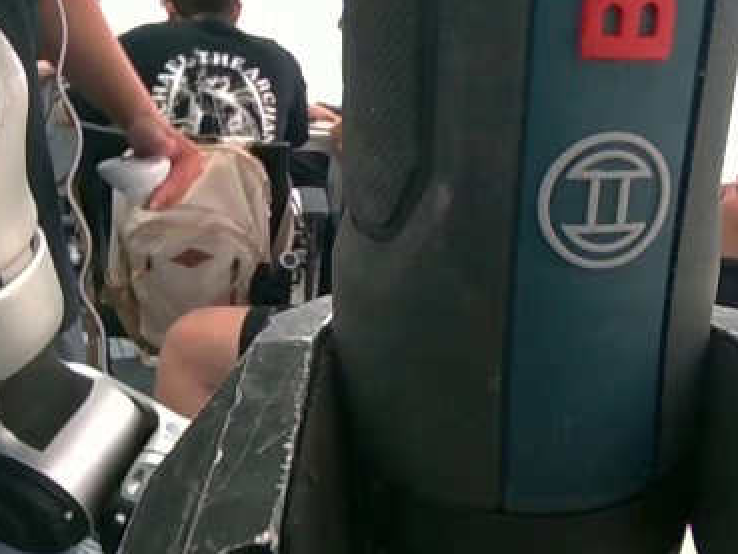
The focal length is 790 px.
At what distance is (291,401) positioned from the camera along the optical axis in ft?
0.234

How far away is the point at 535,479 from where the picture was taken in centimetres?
7.2

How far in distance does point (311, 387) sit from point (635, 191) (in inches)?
1.34

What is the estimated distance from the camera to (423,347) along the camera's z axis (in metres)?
0.069

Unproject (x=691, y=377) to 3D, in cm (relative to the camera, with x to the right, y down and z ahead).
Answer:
(3.1, 1.0, 7.3)

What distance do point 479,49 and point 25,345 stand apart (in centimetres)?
31.3

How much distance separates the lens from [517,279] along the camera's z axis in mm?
64

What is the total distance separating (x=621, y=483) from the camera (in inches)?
2.89

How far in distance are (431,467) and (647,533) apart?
0.076 feet

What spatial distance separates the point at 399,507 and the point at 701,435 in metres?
0.031

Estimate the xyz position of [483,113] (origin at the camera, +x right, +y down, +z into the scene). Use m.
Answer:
(0.009, -0.013, 0.060)

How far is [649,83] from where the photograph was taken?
5.9cm

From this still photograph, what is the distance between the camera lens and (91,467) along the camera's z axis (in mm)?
349

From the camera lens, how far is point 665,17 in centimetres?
5.7

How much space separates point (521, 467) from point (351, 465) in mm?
20

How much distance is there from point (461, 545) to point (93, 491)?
0.303 m

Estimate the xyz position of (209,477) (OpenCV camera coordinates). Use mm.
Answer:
(-12, 16, 65)

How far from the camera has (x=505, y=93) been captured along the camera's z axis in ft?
0.194
